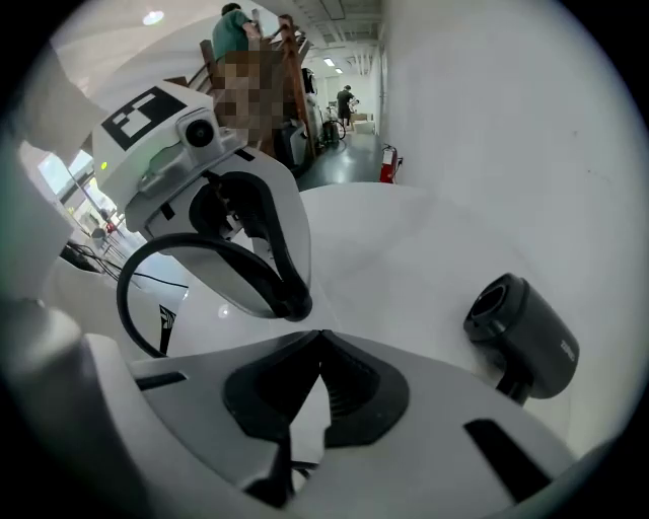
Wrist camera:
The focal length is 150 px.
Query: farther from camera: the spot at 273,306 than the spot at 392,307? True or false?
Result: False
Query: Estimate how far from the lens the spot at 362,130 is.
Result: 3008 mm
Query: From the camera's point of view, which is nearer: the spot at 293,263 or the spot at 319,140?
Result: The spot at 293,263
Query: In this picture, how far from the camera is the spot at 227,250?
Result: 80 mm
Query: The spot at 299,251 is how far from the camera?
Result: 96 mm
